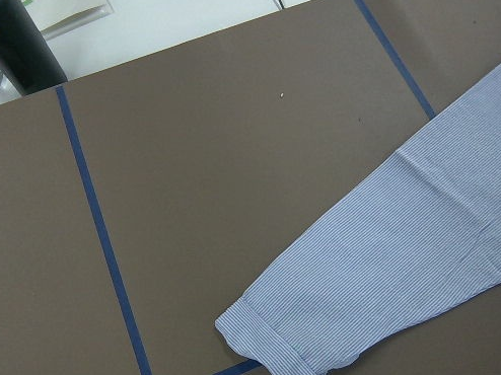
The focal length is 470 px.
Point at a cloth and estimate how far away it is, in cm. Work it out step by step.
Pixel: (473, 200)
Edge pixels: (387, 160), (491, 286)
Size in pixels = sqrt((491 - 387)**2 + (286 - 160)**2) = 163 px
True size ~ 17.3 cm
Depth = focal length * true size / size in pixels = 470 * 17.3 / 163 = 49.9 cm
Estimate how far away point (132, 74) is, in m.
0.588
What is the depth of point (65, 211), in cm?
52.7
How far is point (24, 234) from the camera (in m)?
0.519
